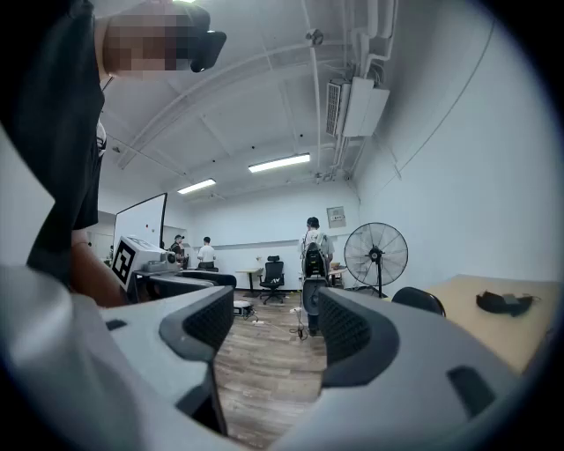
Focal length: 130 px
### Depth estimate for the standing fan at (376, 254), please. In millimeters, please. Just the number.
1338

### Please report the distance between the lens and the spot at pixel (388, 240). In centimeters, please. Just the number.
128.8

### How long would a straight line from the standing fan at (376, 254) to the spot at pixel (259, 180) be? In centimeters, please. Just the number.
337.4

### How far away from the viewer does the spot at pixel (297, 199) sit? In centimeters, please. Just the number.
377.4

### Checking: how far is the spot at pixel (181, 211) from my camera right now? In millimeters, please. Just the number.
4150

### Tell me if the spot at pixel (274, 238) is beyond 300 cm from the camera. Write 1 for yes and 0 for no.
1

